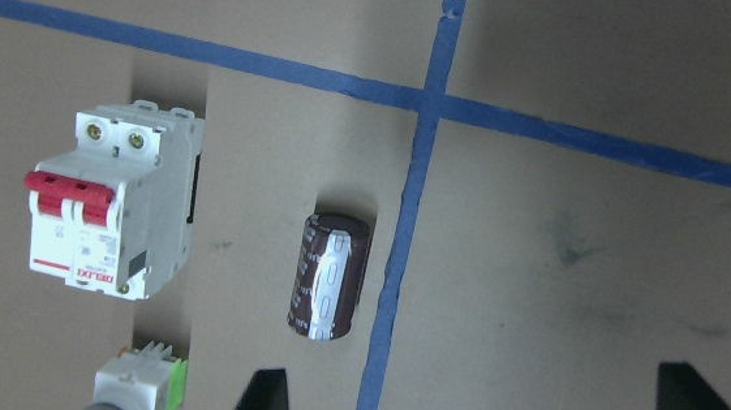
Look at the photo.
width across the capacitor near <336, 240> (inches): 1.2
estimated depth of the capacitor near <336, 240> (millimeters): 262
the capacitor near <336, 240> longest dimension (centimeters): 5.6
